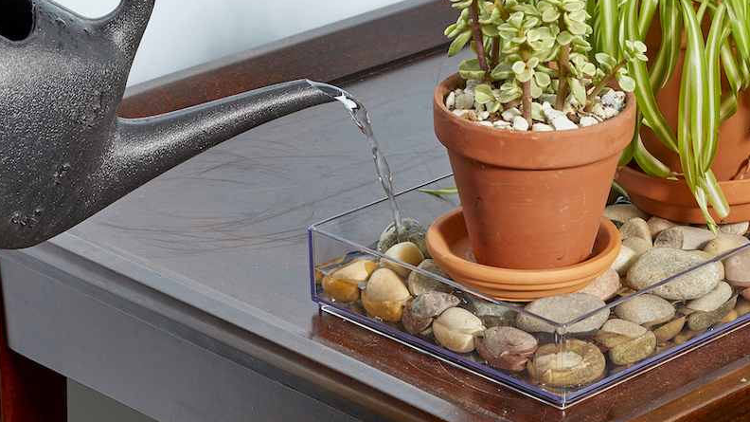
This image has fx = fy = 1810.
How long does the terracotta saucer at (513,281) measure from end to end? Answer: 109 millimetres.
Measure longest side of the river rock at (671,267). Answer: 55 millimetres.
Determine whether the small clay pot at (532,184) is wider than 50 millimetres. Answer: Yes.
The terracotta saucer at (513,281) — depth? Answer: 1077 millimetres.
